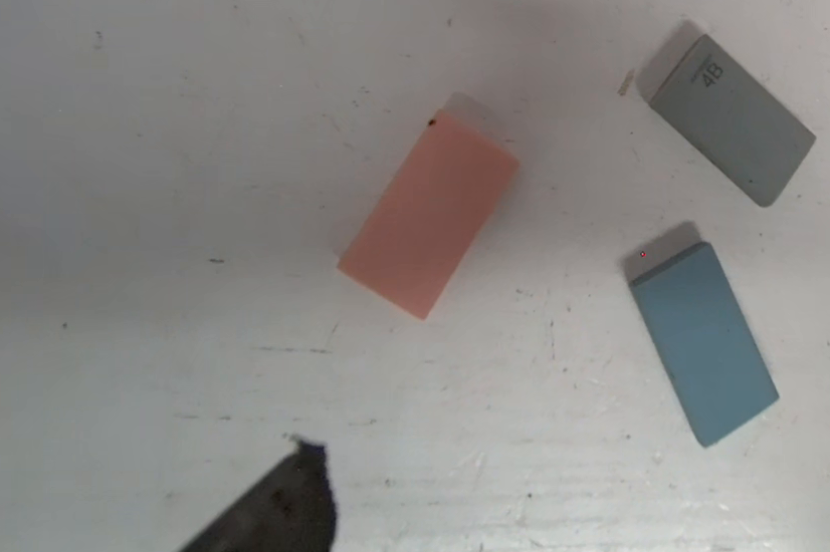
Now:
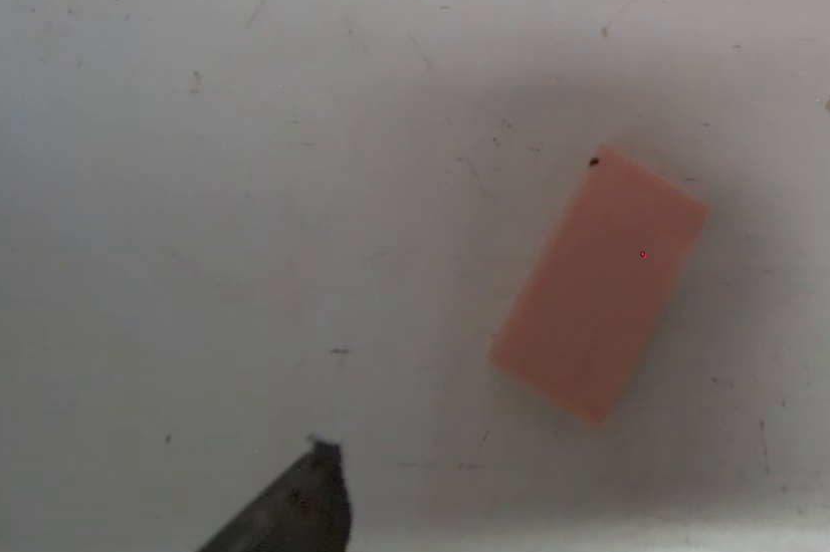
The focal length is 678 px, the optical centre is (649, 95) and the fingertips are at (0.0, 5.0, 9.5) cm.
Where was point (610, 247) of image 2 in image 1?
[439, 188]
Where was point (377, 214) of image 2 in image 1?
[252, 156]
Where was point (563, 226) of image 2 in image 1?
[403, 170]
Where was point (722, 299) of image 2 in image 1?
[527, 232]
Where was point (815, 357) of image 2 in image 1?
[596, 276]
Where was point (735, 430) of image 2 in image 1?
[530, 327]
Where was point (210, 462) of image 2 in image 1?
[104, 347]
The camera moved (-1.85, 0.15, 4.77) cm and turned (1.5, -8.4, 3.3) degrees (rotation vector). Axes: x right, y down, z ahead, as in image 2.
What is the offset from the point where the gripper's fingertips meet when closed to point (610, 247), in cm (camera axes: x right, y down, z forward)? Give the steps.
Same point in image 1: (439, 188)
Lens distortion: small
With the camera's turn undone = (439, 188) rotated by (-1.5, 8.4, -3.3) degrees = (549, 212)
Shift in x = 549 − 610 = -61 px
Pixels from centre = 549 − 649 = -100 px
Depth = (focal length × move right − pixels from centre × move ahead) / shift = (678 × (-1.85) − (-100) × 4.77) / (-61) = (-1254.3 − (-477)) / (-61) = -777.3 / (-61) = 12.7 cm
Right of the camera ≈ -0.7 cm
Down from the camera ≈ 2.7 cm
Offset = (right, down, depth) − fingertips = (-0.7, 2.7, 12.7) − (0.0, 5.0, 9.5) = (-0.7, -2.3, 3.2) cm
Between the fingers? no
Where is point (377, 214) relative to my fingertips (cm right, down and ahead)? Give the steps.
Same point in image 1: (252, 156)
Lens distortion: small, but non-square pixels can throw off triangulation
Estimated depth ≈ 13.7 cm
Right of the camera ≈ -5.5 cm
Down from the camera ≈ 2.2 cm
Offset = (right, down, depth) − fingertips = (-5.5, 2.2, 13.7) − (0.0, 5.0, 9.5) = (-5.5, -2.8, 4.2) cm
Between the fingers? no
